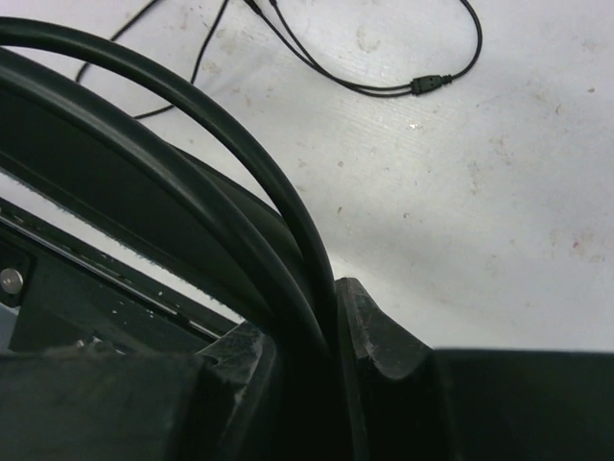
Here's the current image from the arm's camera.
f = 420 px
Question: Say the depth of the surface at <514, 136>. I need it in centimetres. A rough figure will do. Leave out the unit.
Answer: 35

Question: Say the depth of the surface at <591, 196>. I need it in centimetres. A rough figure will do. Leave out the unit.
Answer: 34

Question: Say the depth of the surface at <278, 323>. I need it in centimetres. A rough figure will do. Leave out the unit.
Answer: 9

